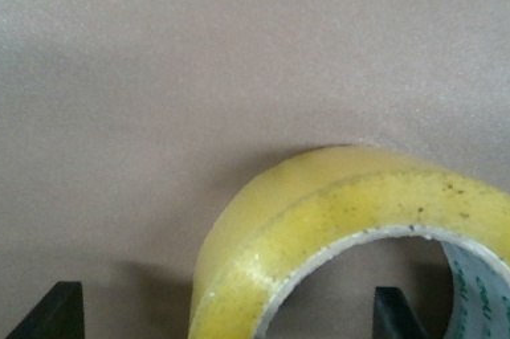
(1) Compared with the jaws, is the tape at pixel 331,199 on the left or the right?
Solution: Right
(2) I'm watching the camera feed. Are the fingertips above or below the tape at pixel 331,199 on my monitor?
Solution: Below
